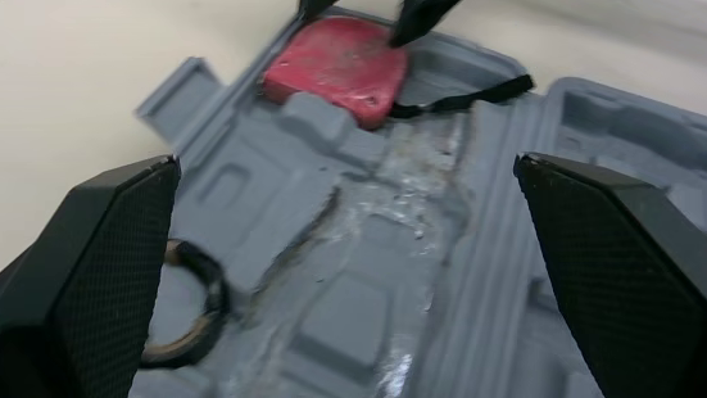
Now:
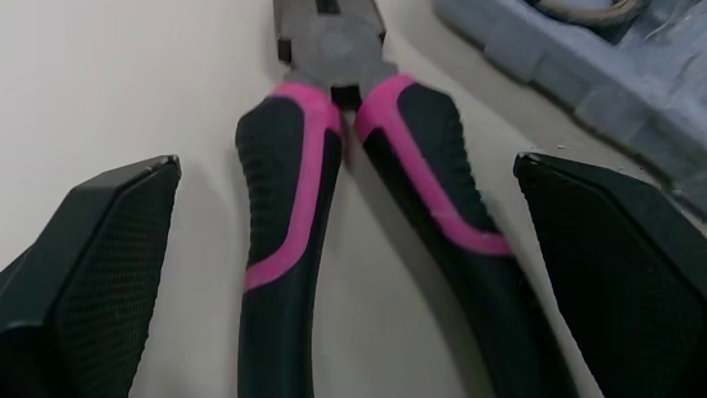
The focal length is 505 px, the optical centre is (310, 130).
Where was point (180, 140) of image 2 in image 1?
out of view
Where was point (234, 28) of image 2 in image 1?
out of view
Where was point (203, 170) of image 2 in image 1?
out of view
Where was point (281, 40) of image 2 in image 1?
out of view
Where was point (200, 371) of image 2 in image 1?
out of view
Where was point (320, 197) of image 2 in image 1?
out of view
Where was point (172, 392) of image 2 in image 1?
out of view
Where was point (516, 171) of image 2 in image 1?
on the gripper
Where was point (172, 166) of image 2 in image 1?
on the gripper
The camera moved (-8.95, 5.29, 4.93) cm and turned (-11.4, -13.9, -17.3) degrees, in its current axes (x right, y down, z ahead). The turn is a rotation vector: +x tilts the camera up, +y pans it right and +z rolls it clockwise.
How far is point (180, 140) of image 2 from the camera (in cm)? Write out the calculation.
Match in image 1: out of view, so can't triangulate
Depth by eye ≈ 10.9 cm
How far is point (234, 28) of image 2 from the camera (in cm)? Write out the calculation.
Match in image 1: out of view, so can't triangulate
Depth by eye ≈ 12.9 cm
